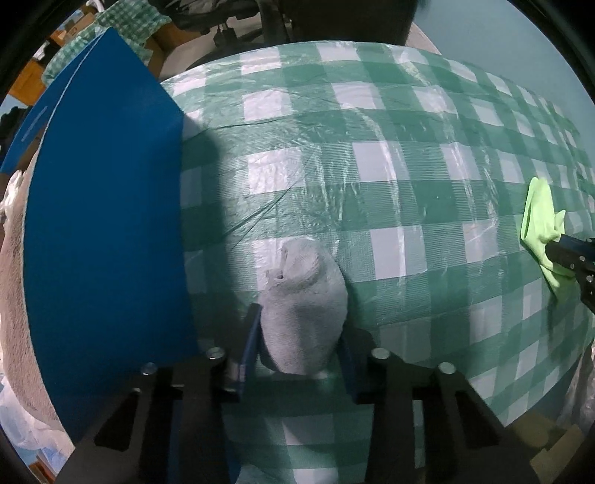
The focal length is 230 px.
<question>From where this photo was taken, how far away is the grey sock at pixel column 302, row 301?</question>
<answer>Approximately 9.4 centimetres.</answer>
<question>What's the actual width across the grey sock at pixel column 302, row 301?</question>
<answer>My estimate is 4.0 centimetres.</answer>
